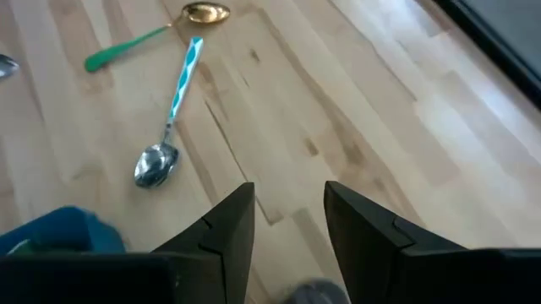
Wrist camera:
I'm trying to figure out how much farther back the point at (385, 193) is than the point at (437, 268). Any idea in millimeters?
256 mm.

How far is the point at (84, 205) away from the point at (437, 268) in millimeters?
331 mm.

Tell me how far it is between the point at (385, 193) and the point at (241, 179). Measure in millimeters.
159 mm.

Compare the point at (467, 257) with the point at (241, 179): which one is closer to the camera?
The point at (467, 257).

